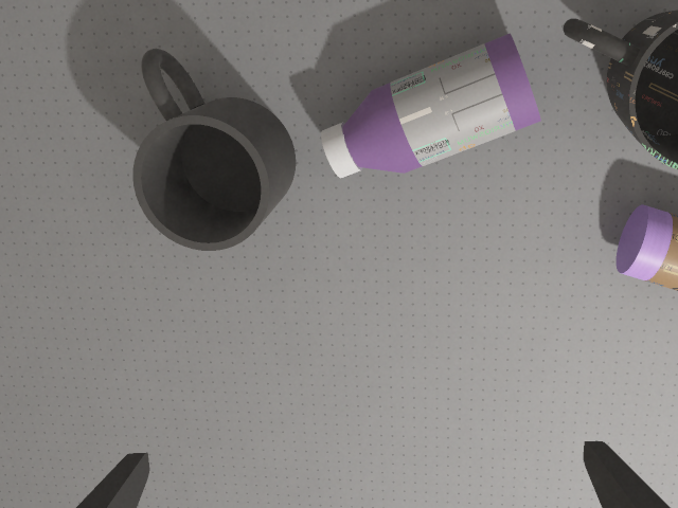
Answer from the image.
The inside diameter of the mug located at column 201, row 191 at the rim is 7 centimetres.
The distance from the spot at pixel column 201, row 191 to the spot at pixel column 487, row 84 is 20 centimetres.
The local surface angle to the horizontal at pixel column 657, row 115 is 0 deg.
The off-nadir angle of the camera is 22 deg.
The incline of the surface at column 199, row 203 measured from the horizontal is 89 deg.
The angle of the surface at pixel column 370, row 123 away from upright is 50 deg.
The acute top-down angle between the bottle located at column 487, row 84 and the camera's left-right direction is 24 deg.
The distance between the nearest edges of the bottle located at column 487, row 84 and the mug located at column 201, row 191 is 3 centimetres.
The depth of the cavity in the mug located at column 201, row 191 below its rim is 6 centimetres.
